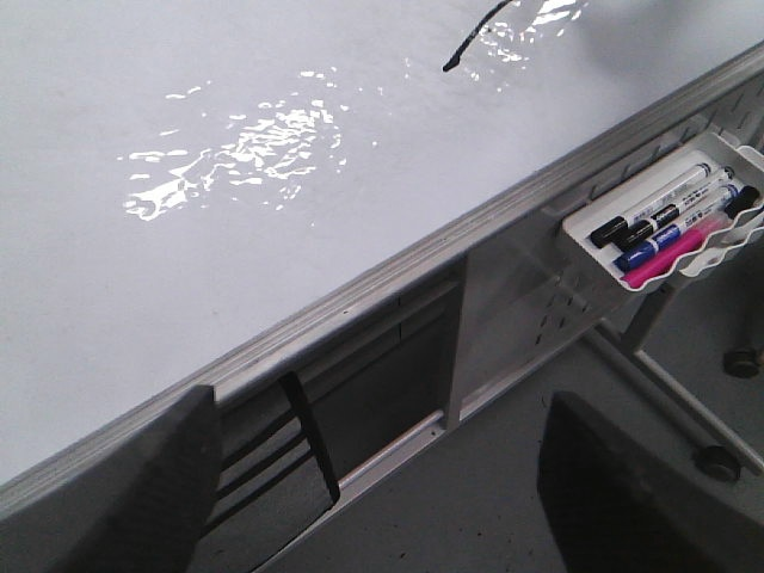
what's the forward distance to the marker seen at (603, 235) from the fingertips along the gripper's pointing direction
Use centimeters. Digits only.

38.6

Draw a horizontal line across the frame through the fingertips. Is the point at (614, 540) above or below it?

below

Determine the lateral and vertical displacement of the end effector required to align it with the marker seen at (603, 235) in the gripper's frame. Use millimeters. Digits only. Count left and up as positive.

[-196, -85]

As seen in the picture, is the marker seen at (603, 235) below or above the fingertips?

above

